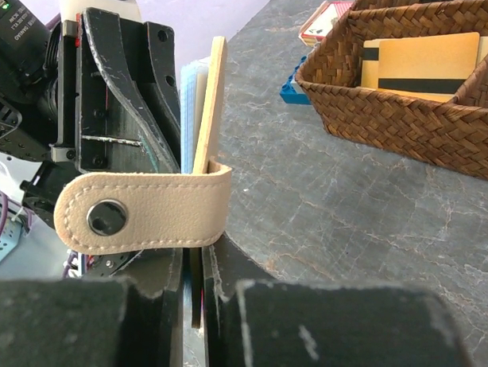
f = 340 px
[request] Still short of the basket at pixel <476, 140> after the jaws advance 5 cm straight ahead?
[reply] yes
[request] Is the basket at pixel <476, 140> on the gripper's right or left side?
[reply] Pretty sure it's right.
